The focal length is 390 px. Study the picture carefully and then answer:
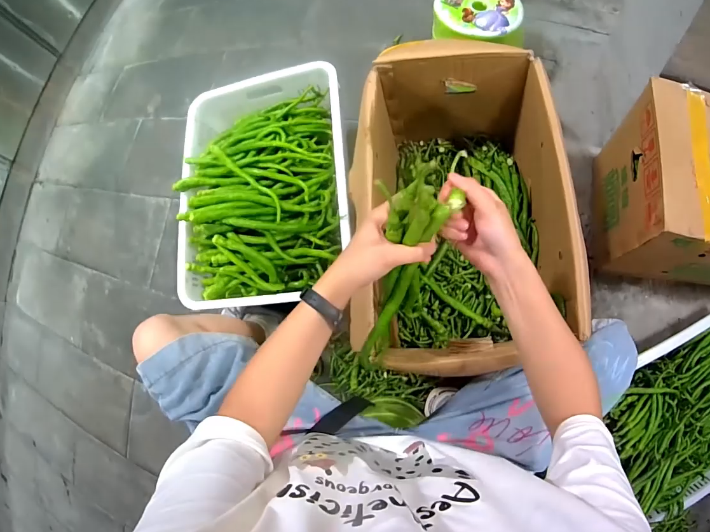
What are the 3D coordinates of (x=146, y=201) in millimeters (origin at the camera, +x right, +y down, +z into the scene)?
(-718, -213, 1192)

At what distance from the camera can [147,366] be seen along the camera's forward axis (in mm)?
521

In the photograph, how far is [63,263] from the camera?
1239 millimetres

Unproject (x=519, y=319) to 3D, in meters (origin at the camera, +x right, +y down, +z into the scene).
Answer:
(0.177, 0.060, 0.394)

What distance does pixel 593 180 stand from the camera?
2.828 ft

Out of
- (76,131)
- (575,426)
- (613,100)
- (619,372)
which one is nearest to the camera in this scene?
(575,426)

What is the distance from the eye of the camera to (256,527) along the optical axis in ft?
0.77

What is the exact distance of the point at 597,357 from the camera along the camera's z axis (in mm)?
480

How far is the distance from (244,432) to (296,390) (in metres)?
0.09

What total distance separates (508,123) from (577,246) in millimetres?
447

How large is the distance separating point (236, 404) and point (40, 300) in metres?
1.46

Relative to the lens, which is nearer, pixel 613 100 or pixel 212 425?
pixel 212 425

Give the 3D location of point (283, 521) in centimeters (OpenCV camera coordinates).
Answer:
(-5.2, 19.4, 24.4)

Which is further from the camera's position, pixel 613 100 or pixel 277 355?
pixel 613 100

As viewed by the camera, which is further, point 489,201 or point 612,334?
point 612,334

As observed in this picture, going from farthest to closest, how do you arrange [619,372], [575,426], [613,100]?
1. [613,100]
2. [619,372]
3. [575,426]

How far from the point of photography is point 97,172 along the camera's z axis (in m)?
1.27

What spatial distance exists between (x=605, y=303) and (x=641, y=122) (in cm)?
46.1

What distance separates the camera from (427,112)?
0.83 metres

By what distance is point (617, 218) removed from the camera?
701 millimetres

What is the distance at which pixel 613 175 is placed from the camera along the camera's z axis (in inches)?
28.50

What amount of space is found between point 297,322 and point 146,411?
1.01m

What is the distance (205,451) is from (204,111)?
840 mm
